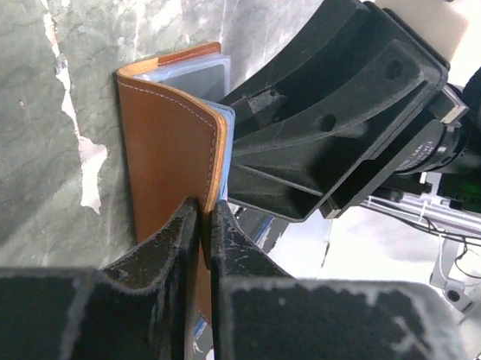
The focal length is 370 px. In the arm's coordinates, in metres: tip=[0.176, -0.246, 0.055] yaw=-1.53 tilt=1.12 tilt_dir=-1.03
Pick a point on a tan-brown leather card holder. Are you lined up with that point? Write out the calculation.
Tan-brown leather card holder: at (176, 131)
Spot straight below the gripper: (156, 188)
Gap right in the picture: about 0.000 m
Gap up in the picture: about 0.028 m
Picture right, in the arm's axes = (cos(yaw), sin(yaw)) = (cos(-1.53), sin(-1.53)) = (0.041, -0.999)
Picture up, in the arm's axes = (-sin(yaw), cos(yaw)) = (0.999, 0.041)
Move = gap right * picture right + gap up * picture up = 0.000 * (0.041, -0.999) + 0.028 * (0.999, 0.041) = (0.028, 0.001) m
New position = tip + move = (0.176, -0.246) + (0.028, 0.001) = (0.204, -0.245) m
Distance to move = sqrt(0.028^2 + 0.001^2) = 0.028 m
Lined up (within 0.02 m)? 0.028 >= 0.02, so no
